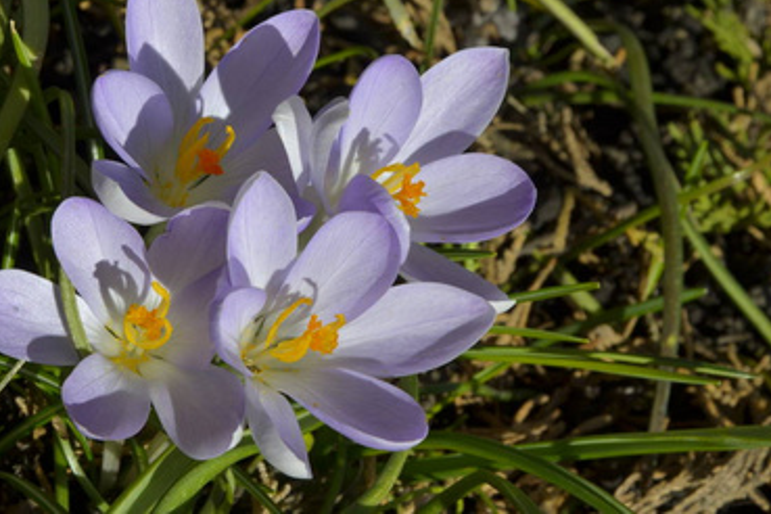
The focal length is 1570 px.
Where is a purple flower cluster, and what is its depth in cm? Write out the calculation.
Pixel: (264, 237)
Opposite edges: (9, 354), (498, 107)
Span in pixels = √((498 − 9)² + (354 − 107)²) = 548 px
Physical span ≈ 8.7 cm
Distance from the camera = focal length × physical span / span in pixels = 1570 × 8.7 / 548 = 24.9 cm
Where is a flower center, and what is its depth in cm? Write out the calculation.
Pixel: (306, 339)
Opposite edges: (245, 358), (343, 324)
Span in pixels = √((343 − 245)² + (358 − 324)²) = 104 px
Physical span ≈ 1.6 cm
Distance from the camera = focal length × physical span / span in pixels = 1570 × 1.6 / 104 = 24.2 cm
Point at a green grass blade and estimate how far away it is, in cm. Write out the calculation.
Pixel: (604, 362)
Opposite edges: (464, 352), (749, 377)
Span in pixels = √((749 − 464)² + (377 − 352)²) = 286 px
Physical span ≈ 5.4 cm
Distance from the camera = focal length × physical span / span in pixels = 1570 × 5.4 / 286 = 29.6 cm
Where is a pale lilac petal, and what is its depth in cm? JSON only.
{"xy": [166, 32], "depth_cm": 26.3}
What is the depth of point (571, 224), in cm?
39.8
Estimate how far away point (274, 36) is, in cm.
26.2
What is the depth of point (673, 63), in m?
0.438
